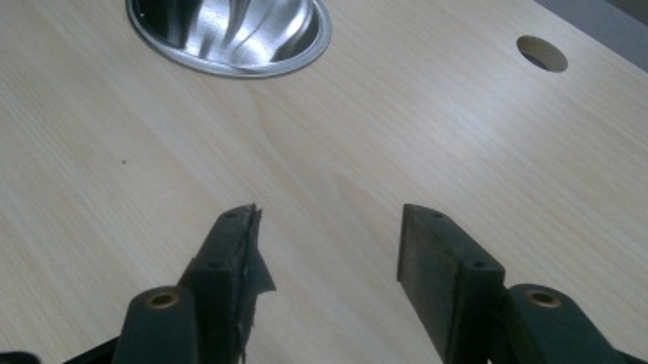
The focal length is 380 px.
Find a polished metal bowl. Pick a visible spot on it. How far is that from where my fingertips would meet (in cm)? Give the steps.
Where the fingertips would meet: at (325, 230), depth ≈ 11.2 cm
Polished metal bowl: at (232, 39), depth ≈ 26.2 cm
Forward = object depth − fingertip depth = 26.2 − 11.2 = 15.0 cm
Right of the fingertips ≈ -5.3 cm
Down from the fingertips ≈ -12.4 cm
Distance = √(forward² + right² + down²) = √(15.0² + (-5.3)² + (-12.4)²) = 20.2 cm
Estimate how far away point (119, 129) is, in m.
0.211
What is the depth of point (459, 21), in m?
0.342
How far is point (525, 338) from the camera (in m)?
0.060
